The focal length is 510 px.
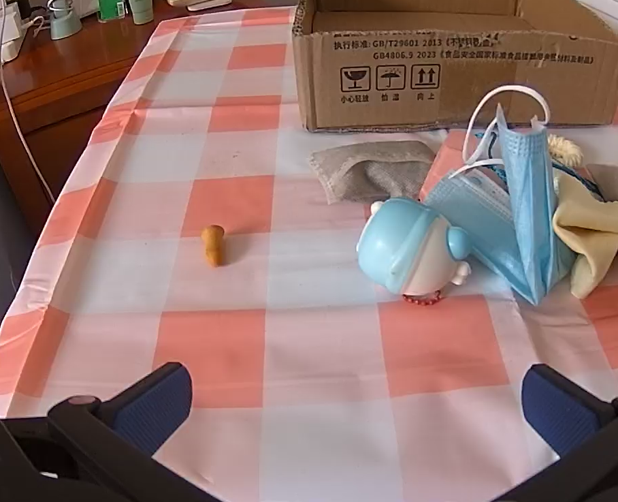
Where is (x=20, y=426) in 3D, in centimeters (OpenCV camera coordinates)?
(-5.9, 3.5, 8.6)

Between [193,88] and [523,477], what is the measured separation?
15.52 inches

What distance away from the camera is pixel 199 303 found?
263 millimetres

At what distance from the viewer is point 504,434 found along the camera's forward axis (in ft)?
0.637

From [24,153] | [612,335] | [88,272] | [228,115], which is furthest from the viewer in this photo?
[24,153]

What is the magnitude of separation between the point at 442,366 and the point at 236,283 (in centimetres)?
11.7

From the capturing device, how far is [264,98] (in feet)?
1.343

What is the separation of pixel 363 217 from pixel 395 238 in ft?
0.250

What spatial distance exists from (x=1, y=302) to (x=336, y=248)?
49.4 centimetres

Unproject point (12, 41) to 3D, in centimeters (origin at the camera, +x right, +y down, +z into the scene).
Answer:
(-49.8, -33.9, 68.5)

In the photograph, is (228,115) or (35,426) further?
(228,115)

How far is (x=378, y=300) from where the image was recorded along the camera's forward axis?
0.837 feet

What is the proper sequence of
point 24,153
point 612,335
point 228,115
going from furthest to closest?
point 24,153 → point 228,115 → point 612,335

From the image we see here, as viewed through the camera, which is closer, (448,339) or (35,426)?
(35,426)

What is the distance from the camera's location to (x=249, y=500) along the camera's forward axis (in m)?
0.184

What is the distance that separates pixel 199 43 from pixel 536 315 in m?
0.438

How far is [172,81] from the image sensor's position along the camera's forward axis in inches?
17.45

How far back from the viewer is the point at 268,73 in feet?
1.466

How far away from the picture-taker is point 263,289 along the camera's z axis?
0.267m

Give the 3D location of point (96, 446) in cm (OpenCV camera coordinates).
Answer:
(-3.7, 3.3, 7.8)

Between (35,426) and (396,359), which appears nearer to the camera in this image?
(35,426)

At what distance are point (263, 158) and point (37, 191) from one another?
0.509 metres

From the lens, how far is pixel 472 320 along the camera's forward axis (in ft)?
0.785
